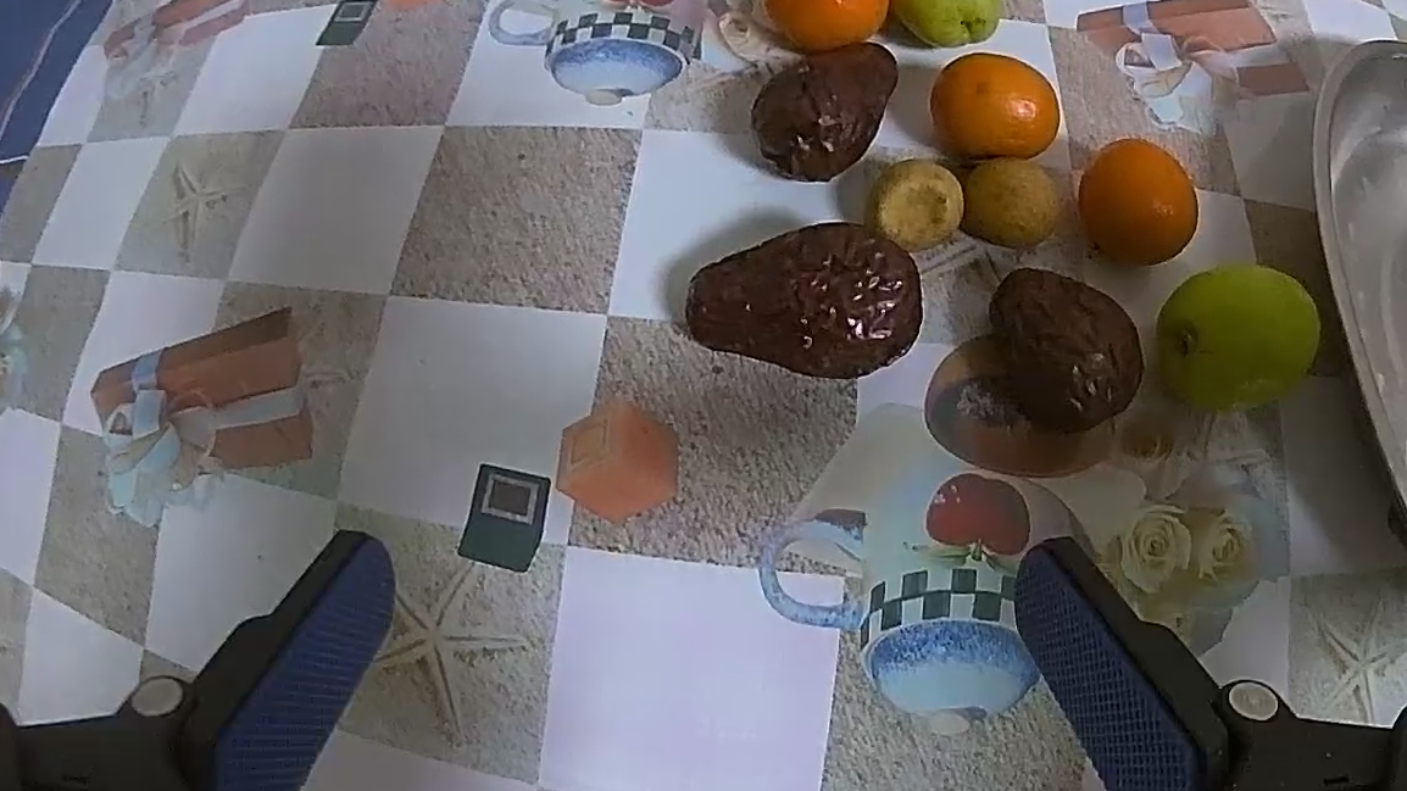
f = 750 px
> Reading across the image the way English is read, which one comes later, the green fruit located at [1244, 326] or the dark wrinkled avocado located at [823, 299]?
The green fruit
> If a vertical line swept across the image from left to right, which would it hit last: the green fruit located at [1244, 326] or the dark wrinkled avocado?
The green fruit
